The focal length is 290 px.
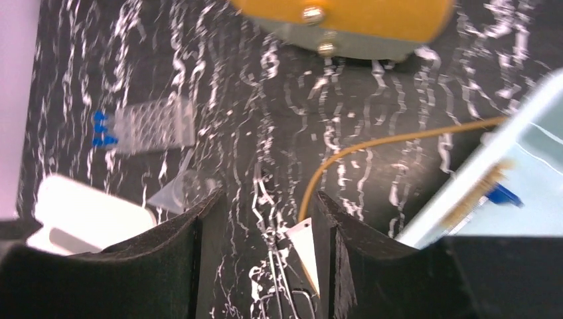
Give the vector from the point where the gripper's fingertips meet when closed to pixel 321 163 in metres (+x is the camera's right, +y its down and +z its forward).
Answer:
(0.062, -0.016, 0.254)

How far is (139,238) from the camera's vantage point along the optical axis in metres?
0.09

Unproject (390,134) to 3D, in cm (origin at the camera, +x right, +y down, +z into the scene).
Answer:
(14.2, -3.6, 37.6)

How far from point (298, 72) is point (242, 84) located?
0.299 ft

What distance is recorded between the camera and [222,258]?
1.453 feet

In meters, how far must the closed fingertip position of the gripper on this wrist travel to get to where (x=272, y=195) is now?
0.28

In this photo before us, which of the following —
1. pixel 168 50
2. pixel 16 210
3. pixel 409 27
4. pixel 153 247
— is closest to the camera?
pixel 153 247

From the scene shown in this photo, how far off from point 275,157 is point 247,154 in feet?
0.15

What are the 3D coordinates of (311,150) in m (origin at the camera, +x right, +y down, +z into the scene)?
(0.042, -0.017, 0.409)

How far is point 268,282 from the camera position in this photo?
41.7 cm

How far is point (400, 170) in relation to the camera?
369 millimetres

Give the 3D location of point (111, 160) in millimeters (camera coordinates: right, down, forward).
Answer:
(-316, -4, 531)

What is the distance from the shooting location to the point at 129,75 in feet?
1.74

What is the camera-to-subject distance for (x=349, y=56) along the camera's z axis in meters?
0.37

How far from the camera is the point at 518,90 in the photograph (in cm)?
33.3

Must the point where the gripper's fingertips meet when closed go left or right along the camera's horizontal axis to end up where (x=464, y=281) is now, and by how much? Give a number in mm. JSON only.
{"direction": "right", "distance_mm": 28}

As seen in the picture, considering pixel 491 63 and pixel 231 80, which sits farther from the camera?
pixel 231 80

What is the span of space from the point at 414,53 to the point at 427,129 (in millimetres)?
101

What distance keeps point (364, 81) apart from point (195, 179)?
29.3 cm

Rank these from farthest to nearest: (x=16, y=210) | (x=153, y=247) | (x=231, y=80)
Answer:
(x=16, y=210) → (x=231, y=80) → (x=153, y=247)

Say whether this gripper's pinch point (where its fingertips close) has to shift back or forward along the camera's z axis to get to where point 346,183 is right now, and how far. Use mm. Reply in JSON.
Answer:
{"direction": "forward", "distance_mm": 241}

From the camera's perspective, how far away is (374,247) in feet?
0.24

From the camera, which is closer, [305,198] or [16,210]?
[305,198]

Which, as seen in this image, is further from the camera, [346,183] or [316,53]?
[316,53]

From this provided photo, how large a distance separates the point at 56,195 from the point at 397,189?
62.1cm

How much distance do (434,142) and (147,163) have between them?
453mm

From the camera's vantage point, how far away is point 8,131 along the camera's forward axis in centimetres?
63.7
